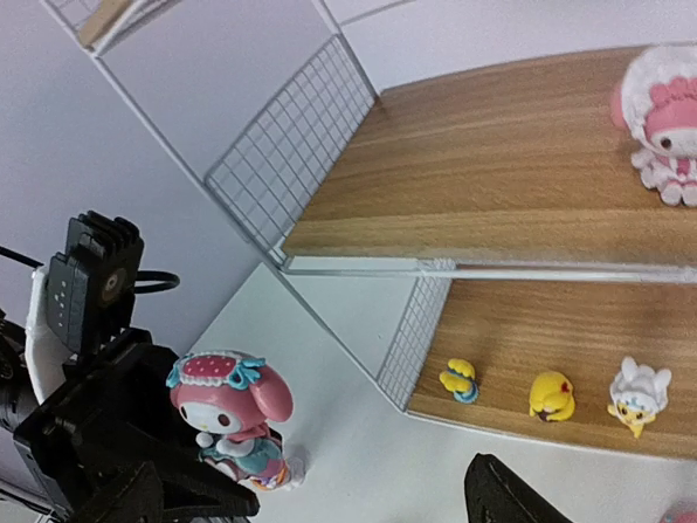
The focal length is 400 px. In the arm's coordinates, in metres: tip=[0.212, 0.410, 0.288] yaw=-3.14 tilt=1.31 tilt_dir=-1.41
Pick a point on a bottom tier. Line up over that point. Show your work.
Bottom tier: at (518, 330)
Going straight down, the gripper lands at: (375, 514)
Gap right in the picture ~ 0.084 m
Gap up in the picture ~ 0.202 m
Picture right, in the arm's axes = (cos(yaw), sin(yaw)) = (cos(-3.14), sin(-3.14)) = (-1.000, -0.002)
Picture up, in the arm's axes = (-sin(yaw), cos(yaw)) = (0.002, -1.000)
Move = gap right * picture right + gap up * picture up = 0.084 * (-1.000, -0.002) + 0.202 * (0.002, -1.000) = (-0.084, -0.202) m
New position = tip + move = (0.212, 0.410) + (-0.084, -0.202) = (0.128, 0.208) m
Length of the move = sqrt((-0.084)**2 + (-0.202)**2) = 0.219 m
Already lined up (within 0.02 m)? 0.219 >= 0.02, so no
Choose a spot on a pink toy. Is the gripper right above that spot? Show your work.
Pink toy: at (643, 93)
Going straight down, the gripper lands at: (375, 514)
Gap right in the picture ~ 0.141 m
Gap up in the picture ~ 0.081 m
Picture right, in the arm's axes = (cos(yaw), sin(yaw)) = (cos(-3.14), sin(-3.14)) = (-1.000, -0.002)
Picture up, in the arm's axes = (-sin(yaw), cos(yaw)) = (0.002, -1.000)
Move = gap right * picture right + gap up * picture up = 0.141 * (-1.000, -0.002) + 0.081 * (0.002, -1.000) = (-0.141, -0.081) m
New position = tip + move = (0.212, 0.410) + (-0.141, -0.081) = (0.071, 0.329) m
Length of the move = sqrt((-0.141)**2 + (-0.081)**2) = 0.163 m
Lined up (within 0.02 m)? 0.163 >= 0.02, so no
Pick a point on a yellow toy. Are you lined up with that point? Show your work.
Yellow toy: at (459, 379)
Going straight down, the gripper lands at: (375, 514)
Gap right in the picture ~ 0.015 m
Gap up in the picture ~ 0.147 m
Picture right, in the arm's axes = (cos(yaw), sin(yaw)) = (cos(-3.14), sin(-3.14)) = (-1.000, -0.002)
Picture up, in the arm's axes = (-sin(yaw), cos(yaw)) = (0.002, -1.000)
Move = gap right * picture right + gap up * picture up = 0.015 * (-1.000, -0.002) + 0.147 * (0.002, -1.000) = (-0.015, -0.147) m
New position = tip + move = (0.212, 0.410) + (-0.015, -0.147) = (0.197, 0.263) m
Length of the move = sqrt((-0.015)**2 + (-0.147)**2) = 0.148 m
Lined up (within 0.02 m)? 0.148 >= 0.02, so no
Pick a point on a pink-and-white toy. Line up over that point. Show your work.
Pink-and-white toy: at (227, 392)
Going straight down, the gripper lands at: (375, 514)
Gap right in the picture ~ -0.039 m
Gap up in the picture ~ 0.044 m
Picture right, in the arm's axes = (cos(yaw), sin(yaw)) = (cos(-3.14), sin(-3.14)) = (-1.000, -0.002)
Picture up, in the arm's axes = (-sin(yaw), cos(yaw)) = (0.002, -1.000)
Move = gap right * picture right + gap up * picture up = -0.039 * (-1.000, -0.002) + 0.044 * (0.002, -1.000) = (0.039, -0.044) m
New position = tip + move = (0.212, 0.410) + (0.039, -0.044) = (0.251, 0.366) m
Length of the move = sqrt(0.039**2 + (-0.044)**2) = 0.059 m
Already lined up (within 0.02 m)? 0.059 >= 0.02, so no
